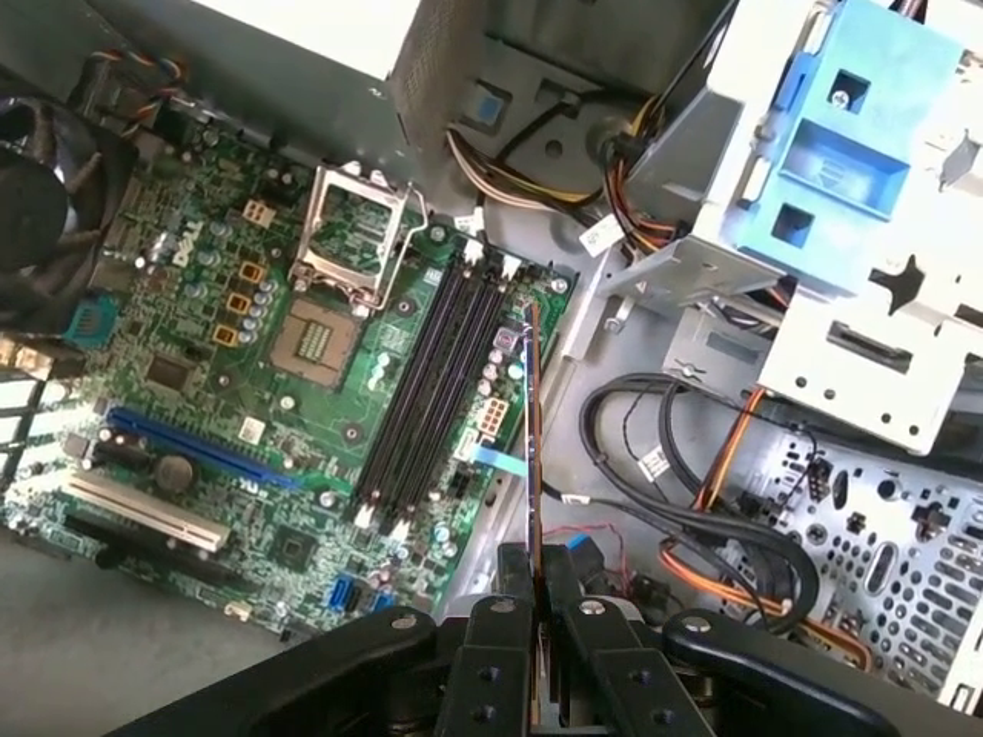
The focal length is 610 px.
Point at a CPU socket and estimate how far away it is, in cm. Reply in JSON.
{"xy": [350, 231], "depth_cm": 32.9}
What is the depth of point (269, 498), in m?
0.332
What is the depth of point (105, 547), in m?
0.329
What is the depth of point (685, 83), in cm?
23.5
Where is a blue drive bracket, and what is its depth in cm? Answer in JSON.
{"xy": [837, 146], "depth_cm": 18.4}
